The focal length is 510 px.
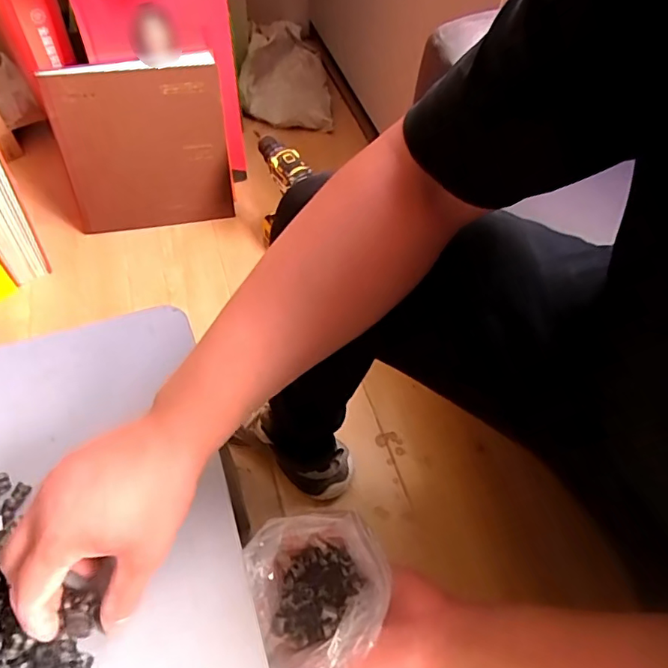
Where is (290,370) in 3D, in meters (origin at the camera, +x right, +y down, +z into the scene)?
(-0.030, 0.024, 0.348)

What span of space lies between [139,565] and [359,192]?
276mm

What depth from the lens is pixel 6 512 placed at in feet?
1.270

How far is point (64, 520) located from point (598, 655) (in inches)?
13.50

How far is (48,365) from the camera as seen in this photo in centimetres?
46.7

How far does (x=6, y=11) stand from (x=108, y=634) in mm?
1108

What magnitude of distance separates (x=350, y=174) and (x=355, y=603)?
0.311 metres

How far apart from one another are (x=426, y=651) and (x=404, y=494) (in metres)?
0.481

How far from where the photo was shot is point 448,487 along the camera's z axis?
871 millimetres

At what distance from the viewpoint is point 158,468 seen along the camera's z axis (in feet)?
1.055

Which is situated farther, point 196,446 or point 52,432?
point 52,432

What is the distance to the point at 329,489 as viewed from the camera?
2.761 feet

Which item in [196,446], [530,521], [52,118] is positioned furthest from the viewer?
[52,118]

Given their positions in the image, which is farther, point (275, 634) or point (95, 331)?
point (95, 331)

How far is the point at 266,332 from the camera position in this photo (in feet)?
1.090

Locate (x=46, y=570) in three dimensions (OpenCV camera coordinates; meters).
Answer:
(-0.170, 0.139, 0.305)

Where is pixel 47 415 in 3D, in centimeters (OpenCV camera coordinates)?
(-25.0, 7.0, 44.1)

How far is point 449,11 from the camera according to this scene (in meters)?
1.458

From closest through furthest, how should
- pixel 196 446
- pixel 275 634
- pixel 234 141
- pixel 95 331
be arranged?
pixel 196 446 → pixel 275 634 → pixel 95 331 → pixel 234 141

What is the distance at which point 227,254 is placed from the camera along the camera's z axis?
3.775ft

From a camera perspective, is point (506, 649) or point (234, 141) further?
point (234, 141)

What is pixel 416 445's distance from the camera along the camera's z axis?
2.976 feet

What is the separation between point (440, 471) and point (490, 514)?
9.7 centimetres
